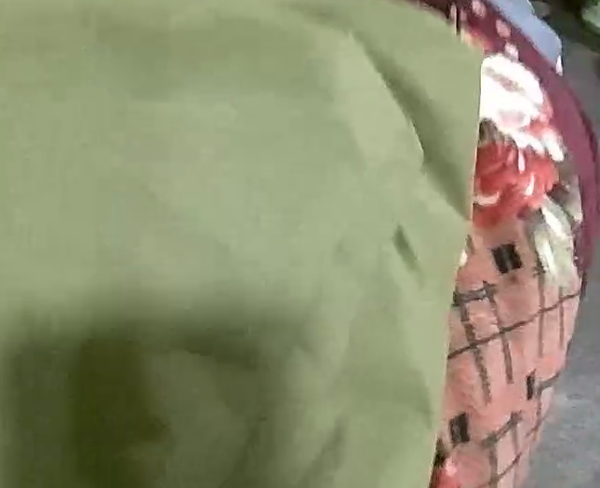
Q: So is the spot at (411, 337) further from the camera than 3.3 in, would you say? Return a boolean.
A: true
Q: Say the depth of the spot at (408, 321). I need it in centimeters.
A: approximately 16.7 cm
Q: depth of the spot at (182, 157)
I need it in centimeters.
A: approximately 17.0 cm
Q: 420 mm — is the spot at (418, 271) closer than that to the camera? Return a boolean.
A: true
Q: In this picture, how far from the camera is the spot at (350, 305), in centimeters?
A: approximately 15.7 cm
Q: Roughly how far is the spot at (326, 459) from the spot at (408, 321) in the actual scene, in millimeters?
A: approximately 50 mm
